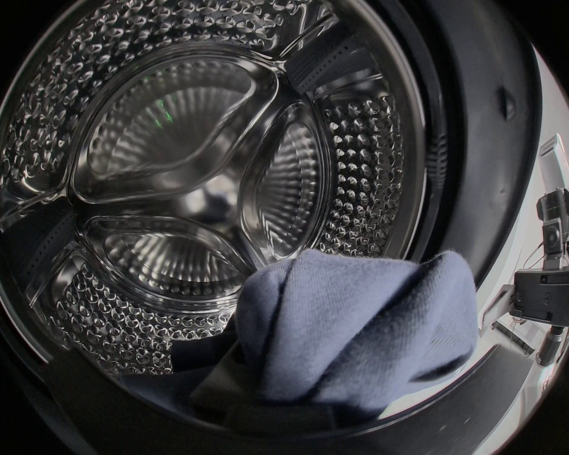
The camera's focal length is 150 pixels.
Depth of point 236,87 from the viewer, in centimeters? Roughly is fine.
Close to 19 centimeters.
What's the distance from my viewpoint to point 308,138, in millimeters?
Point 308,138 sits about 286 millimeters away.
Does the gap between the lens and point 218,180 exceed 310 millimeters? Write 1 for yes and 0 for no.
0
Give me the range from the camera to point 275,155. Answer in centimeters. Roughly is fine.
The depth is 26 centimeters.
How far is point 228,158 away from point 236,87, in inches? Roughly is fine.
5 inches or so.
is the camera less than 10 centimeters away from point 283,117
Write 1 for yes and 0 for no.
0
